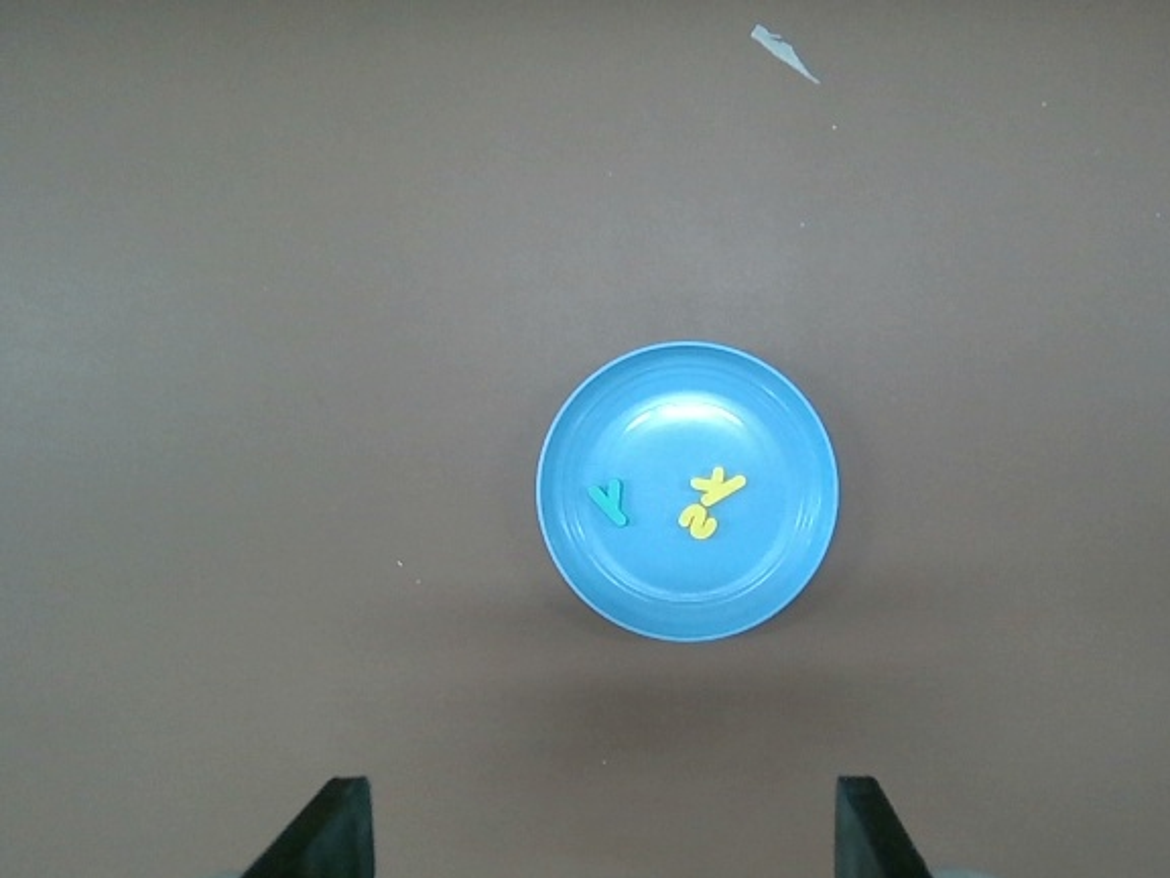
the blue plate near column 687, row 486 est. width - 196mm
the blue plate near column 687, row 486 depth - 534mm
